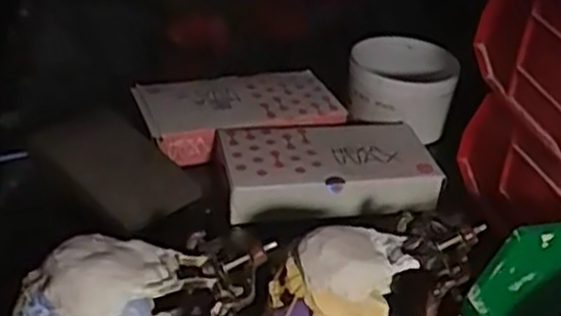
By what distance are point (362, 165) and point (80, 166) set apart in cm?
19.5

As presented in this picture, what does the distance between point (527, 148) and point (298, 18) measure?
1.348ft

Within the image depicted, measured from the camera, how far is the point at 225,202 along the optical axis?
0.55m

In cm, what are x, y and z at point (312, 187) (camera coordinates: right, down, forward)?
(2.2, 2.0, 52.6)

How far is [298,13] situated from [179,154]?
0.33 m

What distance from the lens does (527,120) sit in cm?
49.1

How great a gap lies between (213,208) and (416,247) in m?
0.17

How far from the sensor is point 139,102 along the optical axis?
64.3 cm

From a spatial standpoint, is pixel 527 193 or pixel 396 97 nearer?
pixel 527 193

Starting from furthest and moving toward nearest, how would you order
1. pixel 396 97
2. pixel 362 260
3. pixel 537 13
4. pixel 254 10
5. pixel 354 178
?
1. pixel 254 10
2. pixel 396 97
3. pixel 354 178
4. pixel 537 13
5. pixel 362 260

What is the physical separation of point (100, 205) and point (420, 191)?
221mm

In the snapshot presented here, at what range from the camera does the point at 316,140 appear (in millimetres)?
572

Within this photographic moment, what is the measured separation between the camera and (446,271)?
42.1 centimetres

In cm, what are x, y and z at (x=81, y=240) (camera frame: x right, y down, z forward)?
(-9.6, 4.0, 38.3)

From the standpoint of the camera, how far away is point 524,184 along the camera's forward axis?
1.705 feet

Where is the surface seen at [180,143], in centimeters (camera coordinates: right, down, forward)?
(-7.2, -1.0, 57.2)

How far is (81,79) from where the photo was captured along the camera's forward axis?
0.70m

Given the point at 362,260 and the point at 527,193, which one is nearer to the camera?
the point at 362,260

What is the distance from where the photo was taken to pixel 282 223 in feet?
1.75

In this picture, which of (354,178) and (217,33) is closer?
(354,178)

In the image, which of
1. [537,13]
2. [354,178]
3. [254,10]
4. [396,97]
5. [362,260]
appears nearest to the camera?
[362,260]

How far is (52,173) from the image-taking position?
541mm
